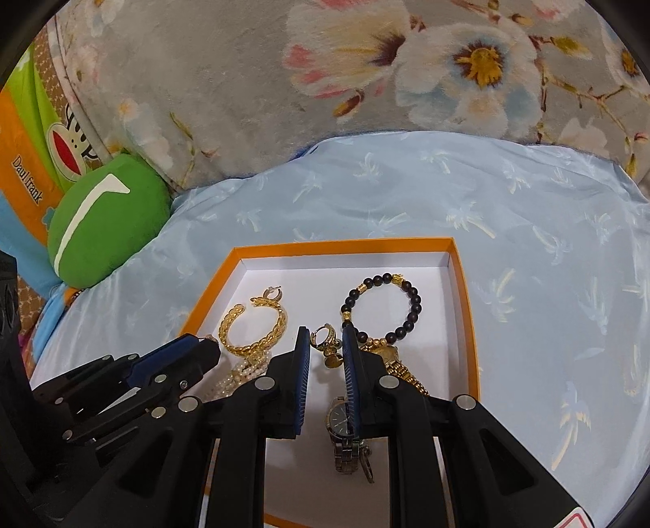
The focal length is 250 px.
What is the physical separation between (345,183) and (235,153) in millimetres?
226

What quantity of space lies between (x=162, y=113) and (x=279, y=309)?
42.2 cm

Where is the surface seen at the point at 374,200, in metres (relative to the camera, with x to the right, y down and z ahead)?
(0.053, -0.081, 0.269)

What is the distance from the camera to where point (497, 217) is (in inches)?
8.17

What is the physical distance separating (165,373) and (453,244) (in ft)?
0.689

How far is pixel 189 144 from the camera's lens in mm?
373

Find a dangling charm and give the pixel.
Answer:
(327, 345)

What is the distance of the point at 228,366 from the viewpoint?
7.05 inches

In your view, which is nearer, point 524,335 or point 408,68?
point 524,335

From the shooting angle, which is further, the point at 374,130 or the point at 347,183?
the point at 374,130

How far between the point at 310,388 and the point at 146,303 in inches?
10.03

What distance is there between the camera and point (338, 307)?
199 mm

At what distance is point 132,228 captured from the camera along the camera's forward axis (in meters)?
0.387

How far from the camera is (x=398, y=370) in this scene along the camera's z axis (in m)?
0.136

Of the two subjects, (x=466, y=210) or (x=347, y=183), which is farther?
(x=347, y=183)

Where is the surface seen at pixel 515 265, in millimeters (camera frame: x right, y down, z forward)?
(165, -6, 175)

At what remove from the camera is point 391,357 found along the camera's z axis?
14.5 cm

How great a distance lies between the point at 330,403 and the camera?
0.476 ft

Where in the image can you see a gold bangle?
[256,325]

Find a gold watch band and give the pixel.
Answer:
(400, 366)

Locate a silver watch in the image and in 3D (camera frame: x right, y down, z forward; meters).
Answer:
[345, 431], at (0.010, 0.081, 0.110)

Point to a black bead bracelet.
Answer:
[382, 311]
